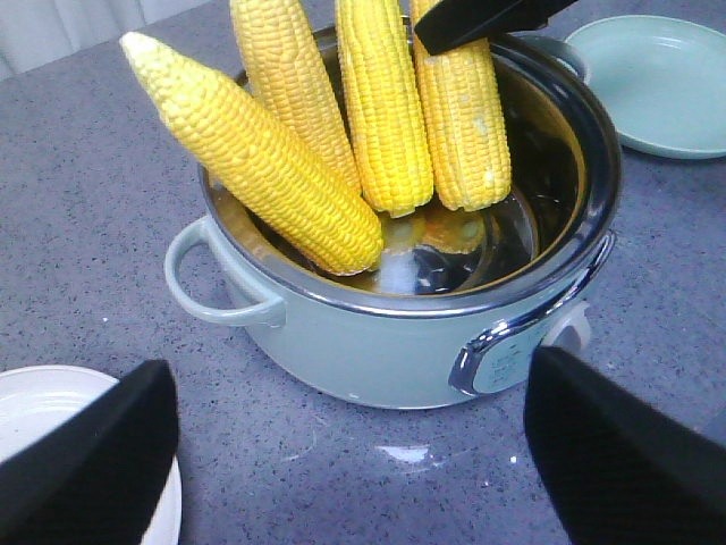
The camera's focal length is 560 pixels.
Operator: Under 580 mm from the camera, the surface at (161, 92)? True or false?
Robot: true
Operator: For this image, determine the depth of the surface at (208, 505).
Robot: 340 mm
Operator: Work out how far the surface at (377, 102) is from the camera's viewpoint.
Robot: 357 mm
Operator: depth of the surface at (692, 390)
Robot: 375 mm
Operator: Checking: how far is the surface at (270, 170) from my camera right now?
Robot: 286 mm
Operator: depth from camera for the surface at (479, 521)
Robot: 332 mm
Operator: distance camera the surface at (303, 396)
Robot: 378 mm
